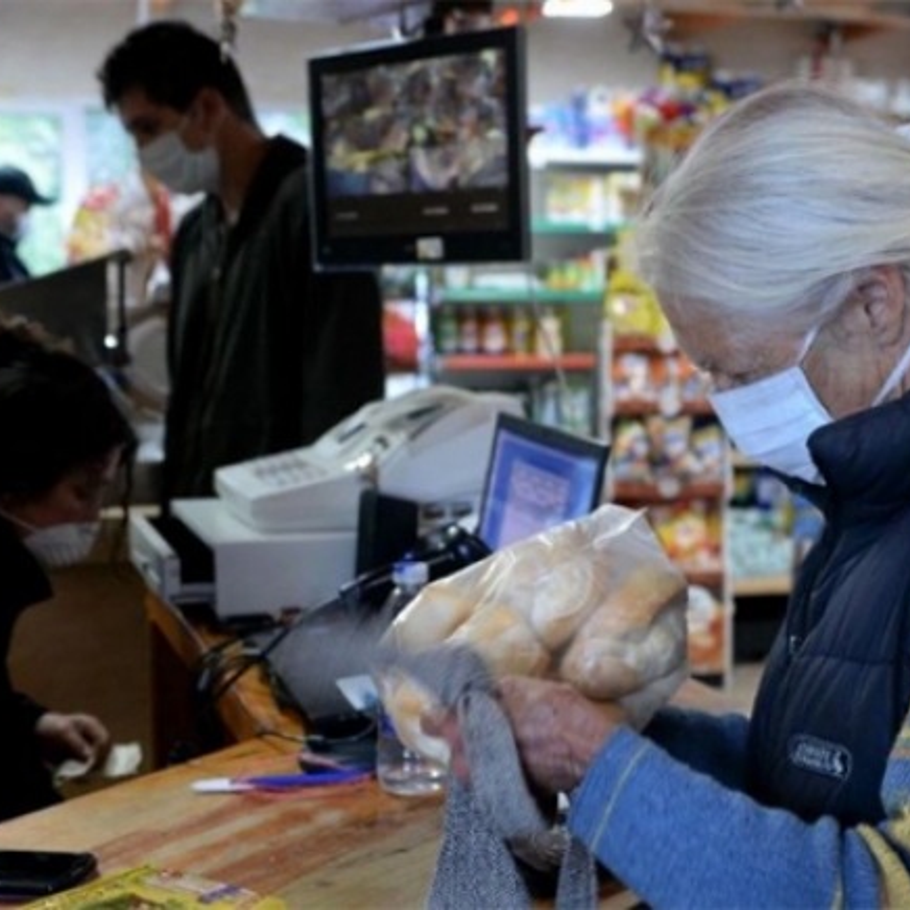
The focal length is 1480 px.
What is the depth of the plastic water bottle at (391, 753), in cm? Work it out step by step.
Endpoints: (410, 558), (408, 796)
Real size ≈ 27.2 cm
Size in the image = √((410 − 408)² + (796 − 558)²) = 238 px
Distance = focal length × real size / size in the image = 1480 × 27.2 / 238 = 169.1 cm
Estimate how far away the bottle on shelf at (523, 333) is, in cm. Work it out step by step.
Endpoints: (521, 306), (521, 354)
Real size ≈ 18.4 cm
Size in the image = 354 − 306 = 48 px
Distance = focal length × real size / size in the image = 1480 × 18.4 / 48 = 567.3 cm
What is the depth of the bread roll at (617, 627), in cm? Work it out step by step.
Endpoints: (686, 582), (581, 692)
Real size ≈ 13.4 cm
Size in the image = √((686 − 581)² + (692 − 582)²) = 152 px
Distance = focal length × real size / size in the image = 1480 × 13.4 / 152 = 130.5 cm
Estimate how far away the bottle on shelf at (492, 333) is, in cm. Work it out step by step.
Endpoints: (494, 307), (494, 354)
Real size ≈ 18.0 cm
Size in the image = 354 − 307 = 47 px
Distance = focal length × real size / size in the image = 1480 × 18.0 / 47 = 566.8 cm
